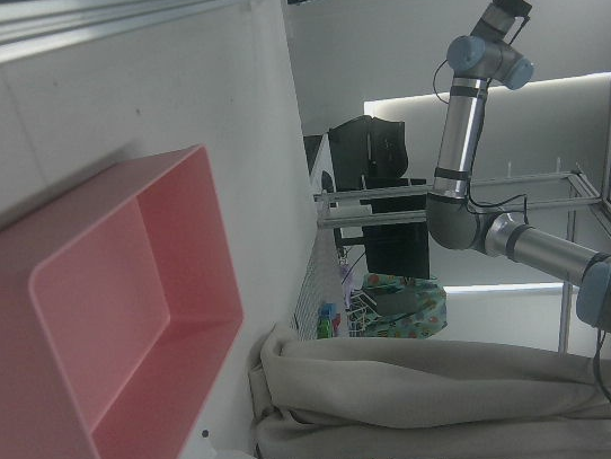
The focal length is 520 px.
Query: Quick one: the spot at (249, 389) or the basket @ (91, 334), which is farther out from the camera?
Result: Looks like the spot at (249, 389).
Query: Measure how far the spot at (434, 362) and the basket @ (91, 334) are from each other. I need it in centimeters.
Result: Estimated: 68.7 cm.
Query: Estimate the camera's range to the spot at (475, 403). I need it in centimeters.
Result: Roughly 92.8 cm.
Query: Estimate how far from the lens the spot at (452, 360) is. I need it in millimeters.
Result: It's about 1002 mm away.
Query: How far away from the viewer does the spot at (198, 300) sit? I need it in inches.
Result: Its depth is about 26.6 in.
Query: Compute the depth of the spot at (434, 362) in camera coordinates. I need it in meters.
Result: I'd say 1.007 m.
